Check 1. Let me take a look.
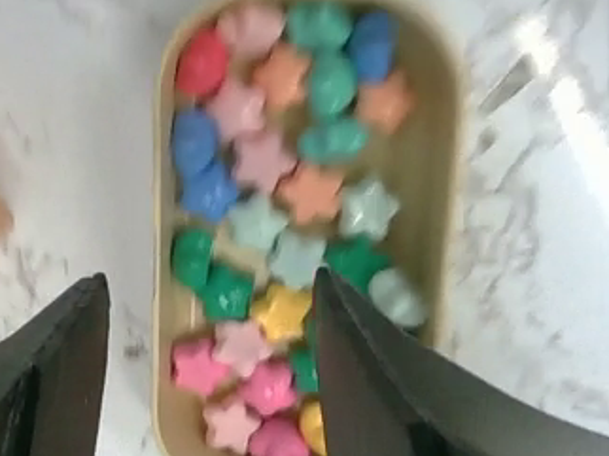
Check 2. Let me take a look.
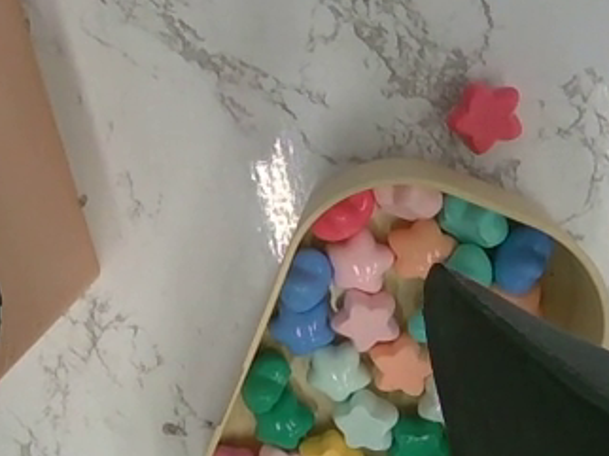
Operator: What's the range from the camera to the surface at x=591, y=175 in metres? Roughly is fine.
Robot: Roughly 0.26m from the viewpoint.
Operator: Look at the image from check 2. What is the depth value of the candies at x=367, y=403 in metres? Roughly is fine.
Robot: It's about 0.28m away.
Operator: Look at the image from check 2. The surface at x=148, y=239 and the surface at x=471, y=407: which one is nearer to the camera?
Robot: The surface at x=471, y=407, by the look of it.
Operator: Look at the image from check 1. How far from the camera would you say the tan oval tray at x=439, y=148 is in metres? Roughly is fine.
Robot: It's 0.26m away.
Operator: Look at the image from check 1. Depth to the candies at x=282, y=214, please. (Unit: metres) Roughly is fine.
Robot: I'd say 0.28m.
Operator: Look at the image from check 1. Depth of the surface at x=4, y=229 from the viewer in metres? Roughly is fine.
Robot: That's 0.29m.
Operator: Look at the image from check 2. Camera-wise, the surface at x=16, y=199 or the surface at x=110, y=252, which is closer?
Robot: It looks like the surface at x=16, y=199 is nearer.
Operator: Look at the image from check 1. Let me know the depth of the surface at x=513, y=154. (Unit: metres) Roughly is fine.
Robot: 0.29m, roughly.
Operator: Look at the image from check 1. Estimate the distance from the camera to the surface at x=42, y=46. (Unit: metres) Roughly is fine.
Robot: Approximately 0.28m.
